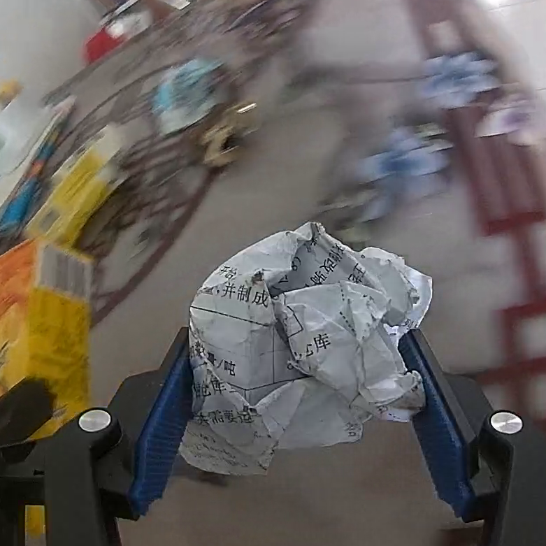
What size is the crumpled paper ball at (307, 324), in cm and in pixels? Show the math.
Physical size ≈ 6.0 cm
Opposite edges: (299, 448), (315, 222)
Size in pixels = √((315 − 299)² + (448 − 222)²) = 227 px
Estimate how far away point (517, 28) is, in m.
1.370
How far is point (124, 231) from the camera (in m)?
0.372
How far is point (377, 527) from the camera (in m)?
0.156
